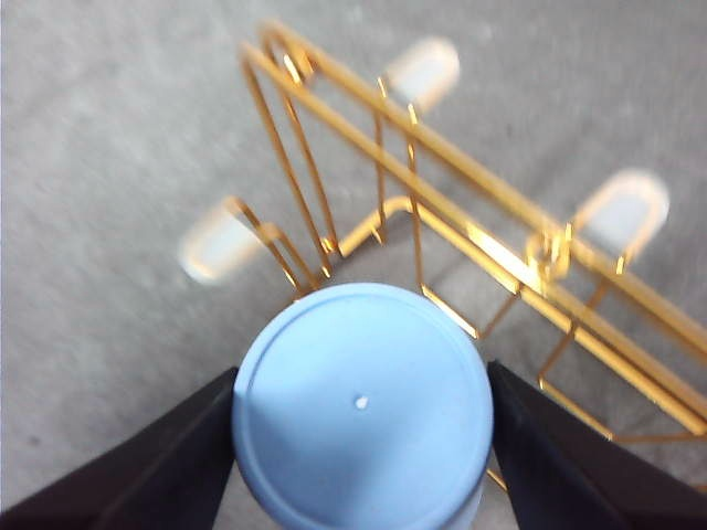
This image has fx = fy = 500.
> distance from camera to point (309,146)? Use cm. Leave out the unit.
35.0
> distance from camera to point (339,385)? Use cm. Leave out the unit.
10.8
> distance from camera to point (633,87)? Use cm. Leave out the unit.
33.3
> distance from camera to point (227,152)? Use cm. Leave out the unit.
35.7
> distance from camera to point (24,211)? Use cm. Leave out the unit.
36.1
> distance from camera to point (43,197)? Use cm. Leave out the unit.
36.3
